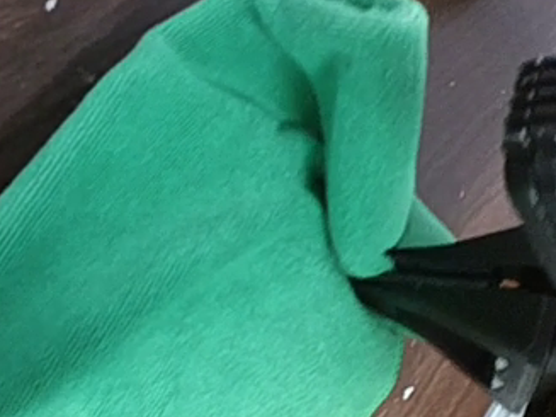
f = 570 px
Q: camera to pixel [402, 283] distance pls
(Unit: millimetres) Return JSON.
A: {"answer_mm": 191}
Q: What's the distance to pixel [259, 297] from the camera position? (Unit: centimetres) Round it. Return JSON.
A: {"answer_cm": 18}
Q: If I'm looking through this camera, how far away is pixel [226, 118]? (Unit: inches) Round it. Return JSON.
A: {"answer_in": 7}
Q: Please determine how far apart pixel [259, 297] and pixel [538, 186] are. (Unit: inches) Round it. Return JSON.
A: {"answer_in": 4}
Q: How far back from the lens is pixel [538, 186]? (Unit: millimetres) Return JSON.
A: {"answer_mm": 98}
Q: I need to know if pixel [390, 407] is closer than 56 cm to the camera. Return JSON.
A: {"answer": true}
